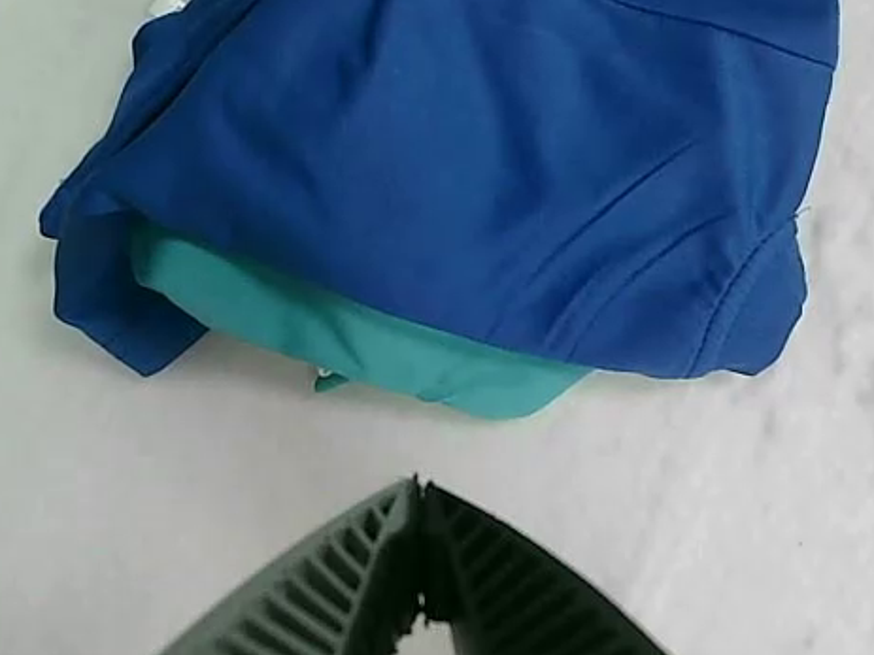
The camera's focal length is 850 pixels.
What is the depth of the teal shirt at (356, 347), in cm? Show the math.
Physical size ≈ 13.7 cm
Edges: (133, 273), (540, 408)
Size in the image = √((540 - 133)² + (408 - 273)²) = 429 px
Depth = focal length · physical size / size in the image = 850 · 13.7 / 429 = 27.1 cm
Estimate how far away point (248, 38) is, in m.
0.258
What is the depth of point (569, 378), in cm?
28.6
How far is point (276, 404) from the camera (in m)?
0.319
